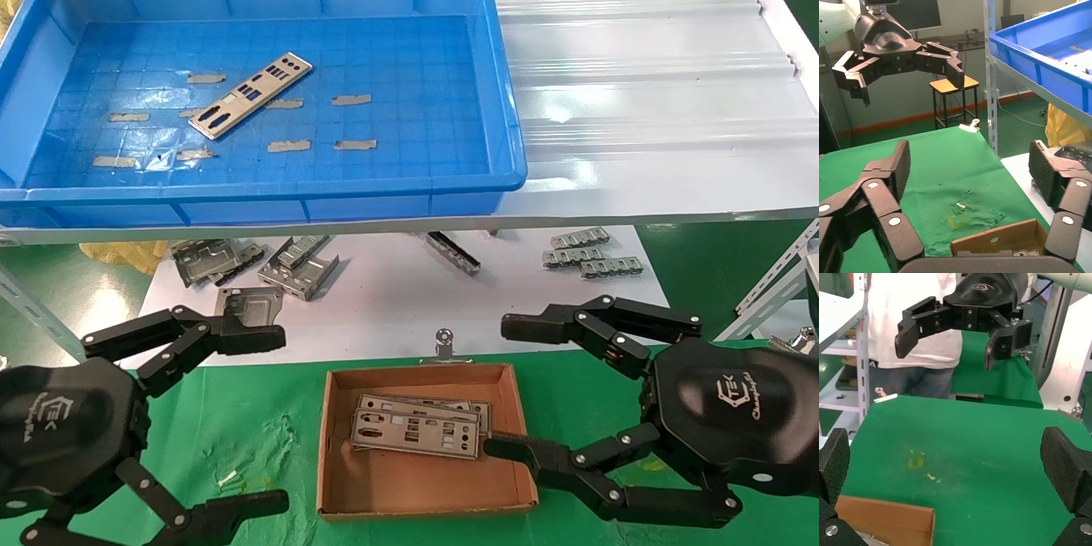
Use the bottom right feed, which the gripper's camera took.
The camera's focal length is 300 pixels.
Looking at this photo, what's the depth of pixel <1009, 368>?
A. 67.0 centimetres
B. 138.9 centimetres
B
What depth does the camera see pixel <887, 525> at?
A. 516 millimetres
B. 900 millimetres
A
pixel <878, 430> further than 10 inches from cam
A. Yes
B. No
A
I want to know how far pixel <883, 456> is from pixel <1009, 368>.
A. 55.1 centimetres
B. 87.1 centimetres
B
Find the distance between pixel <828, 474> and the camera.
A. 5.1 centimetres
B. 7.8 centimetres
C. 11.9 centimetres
C
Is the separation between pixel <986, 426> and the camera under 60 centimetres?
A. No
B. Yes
A
